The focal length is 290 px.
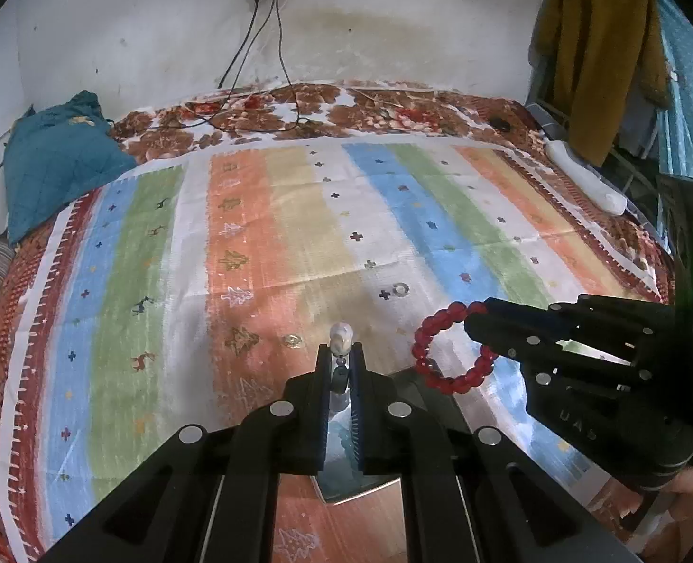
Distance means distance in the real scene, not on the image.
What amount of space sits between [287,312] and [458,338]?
22.2 centimetres

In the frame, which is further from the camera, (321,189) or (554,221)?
(554,221)

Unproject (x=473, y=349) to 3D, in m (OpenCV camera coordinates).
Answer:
(0.163, 0.087, 0.344)

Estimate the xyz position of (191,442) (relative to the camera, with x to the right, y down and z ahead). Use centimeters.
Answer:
(-4.0, 4.2, 6.0)

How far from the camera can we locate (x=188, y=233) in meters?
0.423

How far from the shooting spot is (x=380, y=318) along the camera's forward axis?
36.6cm

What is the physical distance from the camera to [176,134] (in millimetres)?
636

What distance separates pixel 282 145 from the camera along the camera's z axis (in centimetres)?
63.4

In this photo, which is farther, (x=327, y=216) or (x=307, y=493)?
(x=327, y=216)

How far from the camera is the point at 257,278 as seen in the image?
0.385 m

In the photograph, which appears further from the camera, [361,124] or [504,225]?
[361,124]

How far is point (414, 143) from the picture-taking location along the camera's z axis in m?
0.731

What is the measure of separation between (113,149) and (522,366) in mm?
862

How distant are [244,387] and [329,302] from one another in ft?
0.500

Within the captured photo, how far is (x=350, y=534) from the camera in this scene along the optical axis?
197 mm

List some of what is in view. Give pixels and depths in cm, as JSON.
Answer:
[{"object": "small golden ornament", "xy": [292, 340], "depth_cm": 33.1}]

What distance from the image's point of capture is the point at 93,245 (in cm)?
38.7

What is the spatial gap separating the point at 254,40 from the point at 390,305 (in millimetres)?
911
